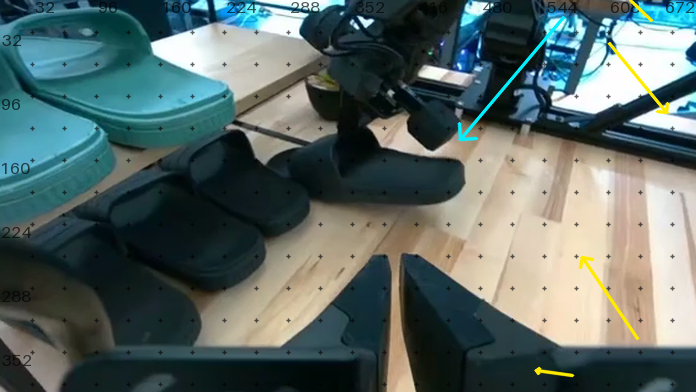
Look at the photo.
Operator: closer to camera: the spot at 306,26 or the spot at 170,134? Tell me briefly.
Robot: Closer: the spot at 170,134
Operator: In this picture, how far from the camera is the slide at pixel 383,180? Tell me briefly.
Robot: Estimated at 44.6 cm.
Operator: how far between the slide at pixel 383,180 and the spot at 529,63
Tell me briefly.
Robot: Best guess: 30.9 cm.
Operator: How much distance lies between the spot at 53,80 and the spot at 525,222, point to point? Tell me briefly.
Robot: Best guess: 46.4 cm.
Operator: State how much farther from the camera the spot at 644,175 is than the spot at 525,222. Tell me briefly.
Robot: Looks like 7.9 cm.
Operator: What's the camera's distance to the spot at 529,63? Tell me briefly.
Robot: 57.0 cm or so.
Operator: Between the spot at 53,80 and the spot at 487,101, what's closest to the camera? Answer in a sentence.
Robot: The spot at 53,80 is the nearer one.
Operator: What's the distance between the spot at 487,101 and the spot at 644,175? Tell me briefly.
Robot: Straight line: 25.0 cm.
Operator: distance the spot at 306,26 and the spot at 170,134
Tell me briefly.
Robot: About 20.9 cm, straight-line.
